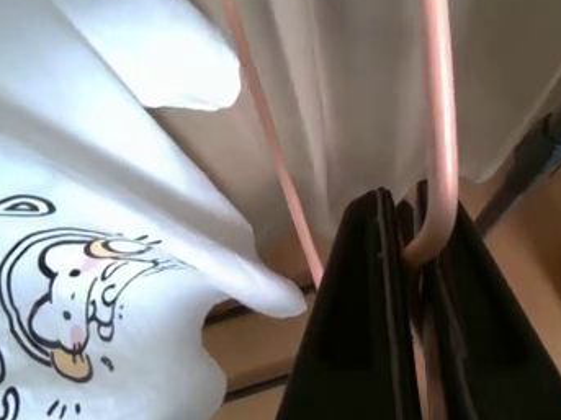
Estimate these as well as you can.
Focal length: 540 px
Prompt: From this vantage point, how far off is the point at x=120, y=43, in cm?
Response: 39.5cm.

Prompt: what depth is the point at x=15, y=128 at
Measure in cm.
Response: 31.5cm.

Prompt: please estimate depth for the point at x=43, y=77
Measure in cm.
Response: 34.1cm.

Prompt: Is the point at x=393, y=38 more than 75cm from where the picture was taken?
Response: No.

